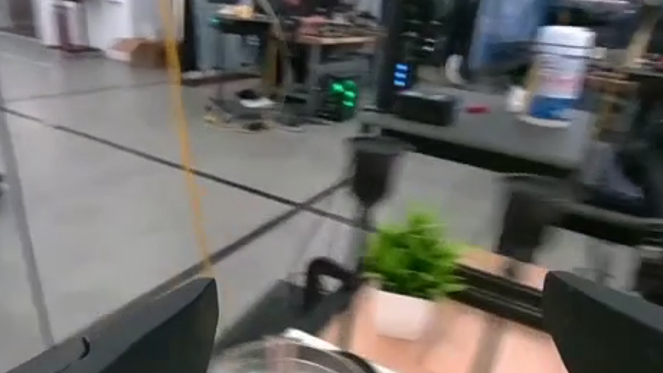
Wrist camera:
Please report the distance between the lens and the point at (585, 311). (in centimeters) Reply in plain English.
In this image, the depth of the point at (585, 311) is roughly 9 centimeters.
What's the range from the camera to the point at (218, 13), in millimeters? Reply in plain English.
The estimated depth of the point at (218, 13) from the camera is 4111 millimeters.
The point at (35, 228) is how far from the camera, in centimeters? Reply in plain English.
Seen from the camera, the point at (35, 228) lies at a depth of 231 centimeters.
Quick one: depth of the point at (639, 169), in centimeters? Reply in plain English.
In this image, the depth of the point at (639, 169) is roughly 69 centimeters.
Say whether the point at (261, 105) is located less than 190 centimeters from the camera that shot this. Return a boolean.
False
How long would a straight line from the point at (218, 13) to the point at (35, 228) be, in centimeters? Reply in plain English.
The distance of the point at (218, 13) from the point at (35, 228) is about 253 centimeters.
